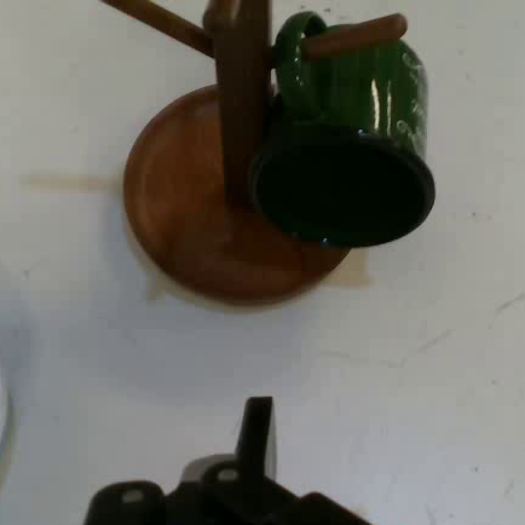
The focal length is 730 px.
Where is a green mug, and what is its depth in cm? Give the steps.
Position in the image: (340, 174)
Endpoints: (271, 119), (424, 148)
Span in the image = sqrt((424 - 271)^2 + (148 - 119)^2) = 156 px
Physical span ≈ 7.3 cm
Distance = focal length * physical span / span in the image = 730 * 7.3 / 156 = 34.2 cm
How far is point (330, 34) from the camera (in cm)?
31.1
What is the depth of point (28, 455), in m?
0.40
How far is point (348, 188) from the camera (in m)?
0.38
